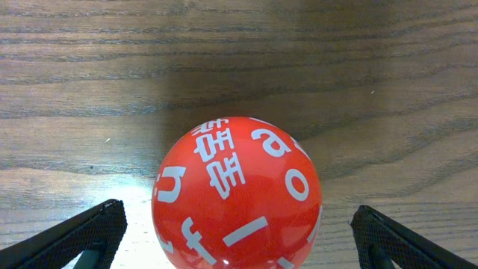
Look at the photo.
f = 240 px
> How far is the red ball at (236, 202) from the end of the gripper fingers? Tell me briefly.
The separation between the fingertips and the red ball at (236, 202) measures 1.2 inches.
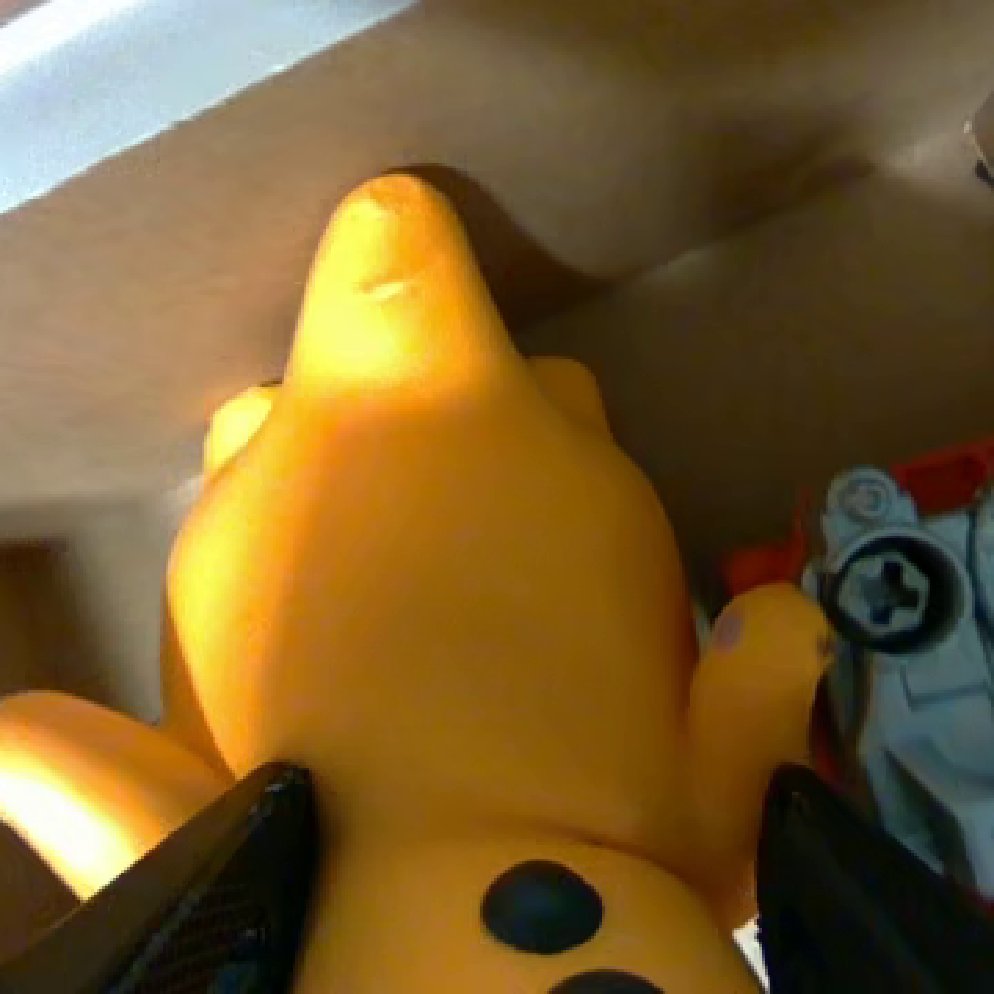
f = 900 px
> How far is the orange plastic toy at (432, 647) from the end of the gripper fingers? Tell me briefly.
The separation between the fingertips and the orange plastic toy at (432, 647) measures 0.8 inches.
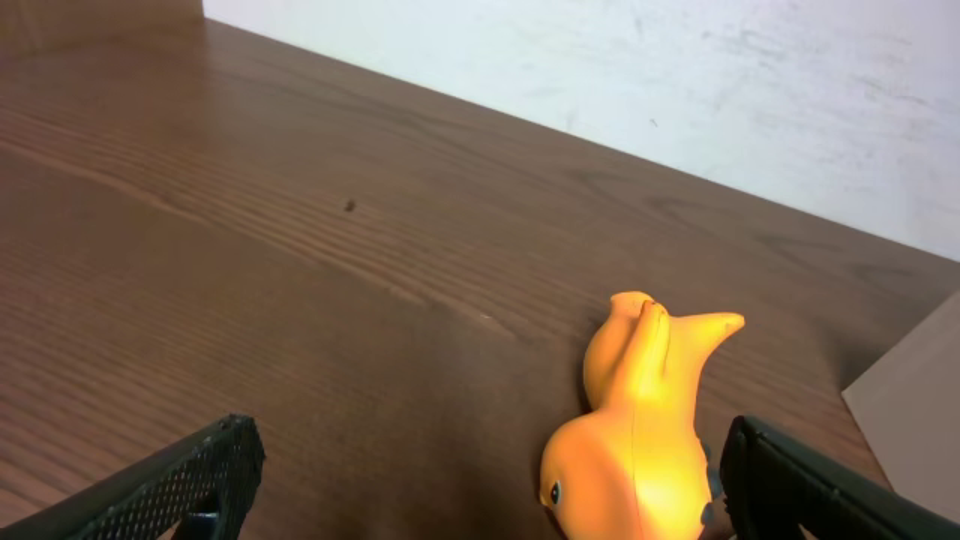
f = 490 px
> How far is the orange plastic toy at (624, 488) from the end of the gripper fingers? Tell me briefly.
The separation between the fingertips and the orange plastic toy at (624, 488) measures 4.5 inches.
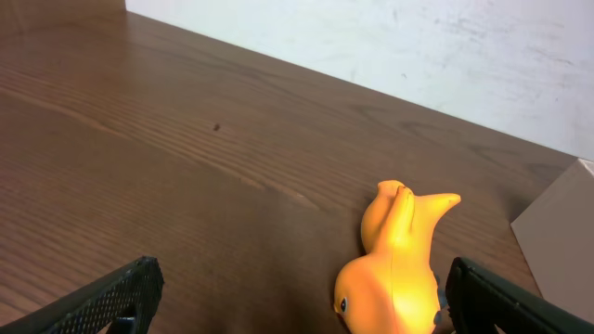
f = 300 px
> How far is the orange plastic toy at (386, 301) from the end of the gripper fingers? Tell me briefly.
The separation between the fingertips and the orange plastic toy at (386, 301) measures 4.5 inches.
